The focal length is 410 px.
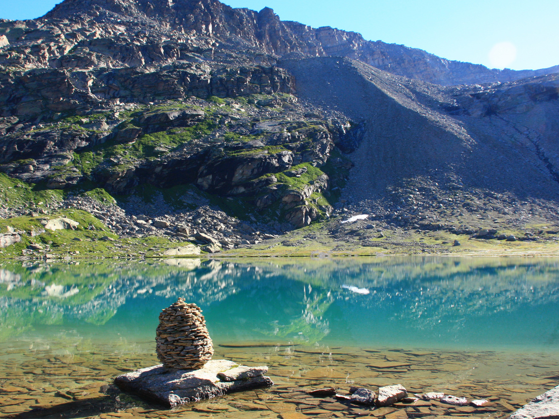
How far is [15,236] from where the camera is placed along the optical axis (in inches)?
2943

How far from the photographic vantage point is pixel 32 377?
12690 millimetres

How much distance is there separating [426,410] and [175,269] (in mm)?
52950

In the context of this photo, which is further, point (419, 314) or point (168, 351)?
point (419, 314)

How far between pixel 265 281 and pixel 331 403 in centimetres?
3549

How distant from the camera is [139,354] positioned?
1609 cm

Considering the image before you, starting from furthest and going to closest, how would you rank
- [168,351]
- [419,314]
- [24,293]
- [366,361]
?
[24,293] > [419,314] > [366,361] > [168,351]

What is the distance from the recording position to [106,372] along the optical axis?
531 inches

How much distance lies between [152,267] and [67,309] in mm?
34665

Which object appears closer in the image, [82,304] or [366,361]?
[366,361]

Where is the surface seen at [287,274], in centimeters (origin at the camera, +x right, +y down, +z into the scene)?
(99, 856, 5319)

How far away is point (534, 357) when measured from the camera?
16126 mm

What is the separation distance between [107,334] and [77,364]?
218 inches

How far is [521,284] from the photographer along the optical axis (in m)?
41.5

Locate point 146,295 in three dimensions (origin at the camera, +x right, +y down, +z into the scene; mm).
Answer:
(-11419, 7384, 34112)

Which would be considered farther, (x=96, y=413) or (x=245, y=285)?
(x=245, y=285)

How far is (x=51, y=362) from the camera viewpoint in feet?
48.1

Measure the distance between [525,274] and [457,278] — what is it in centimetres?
973

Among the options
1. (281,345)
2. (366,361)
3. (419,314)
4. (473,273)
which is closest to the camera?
(366,361)

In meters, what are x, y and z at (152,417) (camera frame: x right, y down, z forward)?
(-3.08, 5.05, 9.59)

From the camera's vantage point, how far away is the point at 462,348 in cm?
1777

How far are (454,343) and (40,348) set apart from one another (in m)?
18.3

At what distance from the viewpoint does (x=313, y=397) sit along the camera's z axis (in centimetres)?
1115
